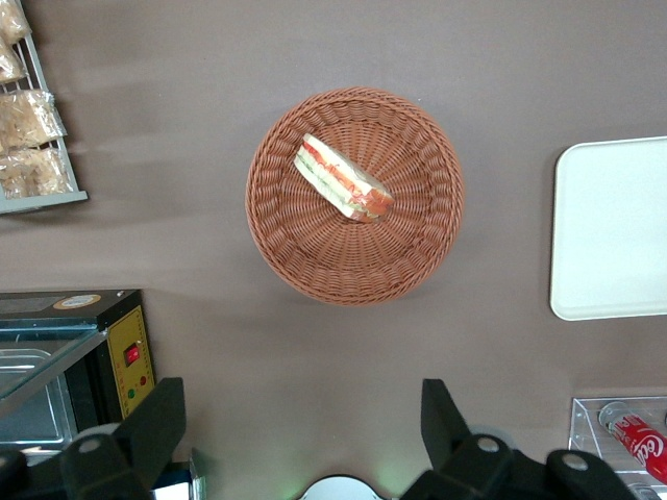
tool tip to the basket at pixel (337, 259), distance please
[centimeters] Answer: about 44.3 centimeters
